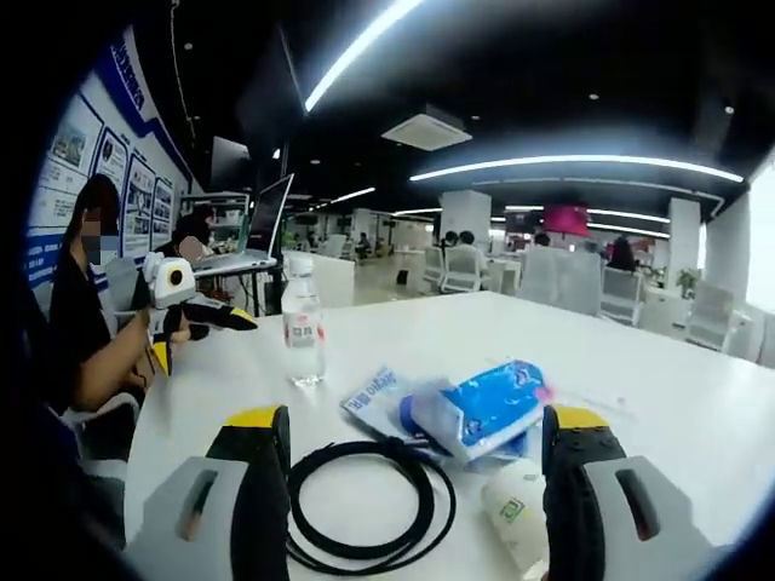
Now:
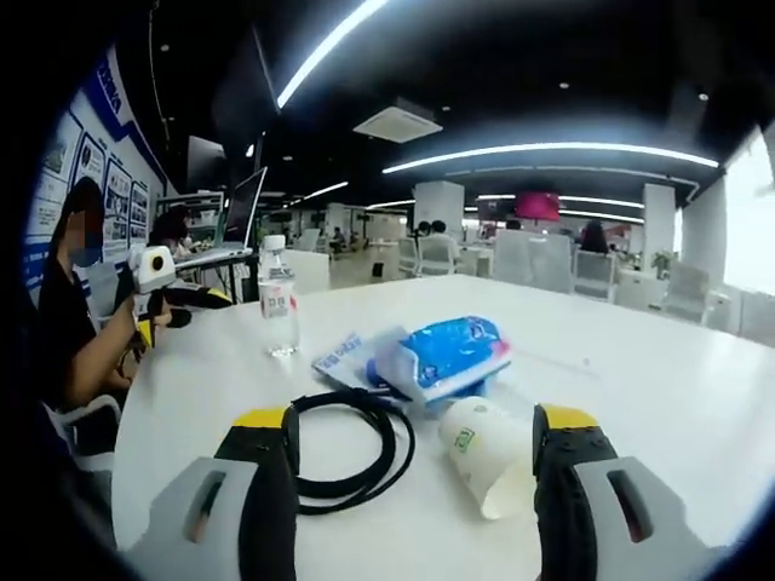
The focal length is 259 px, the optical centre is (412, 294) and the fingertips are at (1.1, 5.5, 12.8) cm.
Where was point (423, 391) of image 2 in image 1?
[466, 449]
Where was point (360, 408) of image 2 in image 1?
[394, 459]
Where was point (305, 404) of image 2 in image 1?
[334, 452]
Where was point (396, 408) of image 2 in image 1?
[434, 461]
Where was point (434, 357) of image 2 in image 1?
[478, 410]
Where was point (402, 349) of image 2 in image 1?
[446, 403]
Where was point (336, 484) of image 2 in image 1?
[368, 549]
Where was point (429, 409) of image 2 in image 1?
[470, 465]
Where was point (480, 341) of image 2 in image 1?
[524, 388]
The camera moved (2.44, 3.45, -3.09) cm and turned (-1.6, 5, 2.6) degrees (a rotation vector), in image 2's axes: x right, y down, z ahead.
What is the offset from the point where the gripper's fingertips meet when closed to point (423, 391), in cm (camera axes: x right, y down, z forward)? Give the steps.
In image 1: (466, 449)
Lens distortion: too large to triangulate
Depth by eye ~ 22.0 cm
Right of the camera ~ 0.9 cm
Down from the camera ~ 8.7 cm
From the fingertips = (right, down, depth) - fingertips = (0.9, 8.7, 22.0) - (1.1, 5.5, 12.8) = (-0.2, 3.2, 9.2) cm
Between the fingers? no
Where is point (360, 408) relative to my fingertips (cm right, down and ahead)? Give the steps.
In image 1: (394, 459)
Lens distortion: too large to triangulate
Depth by eye ~ 23.9 cm
Right of the camera ~ -5.3 cm
Down from the camera ~ 11.6 cm
From the fingertips = (right, down, depth) - fingertips = (-5.3, 11.6, 23.9) - (1.1, 5.5, 12.8) = (-6.4, 6.1, 11.1) cm
Between the fingers? no
